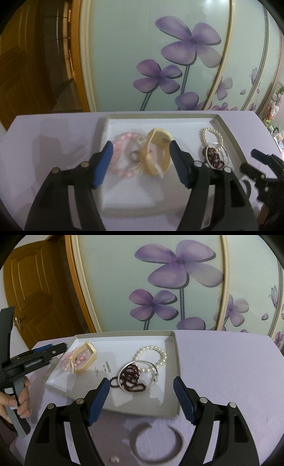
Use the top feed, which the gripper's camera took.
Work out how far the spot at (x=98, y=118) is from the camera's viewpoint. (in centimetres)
approx. 24.4 cm
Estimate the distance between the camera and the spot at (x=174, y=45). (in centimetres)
approx. 44.9 cm
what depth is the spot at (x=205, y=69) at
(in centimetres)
approx. 54.8 cm
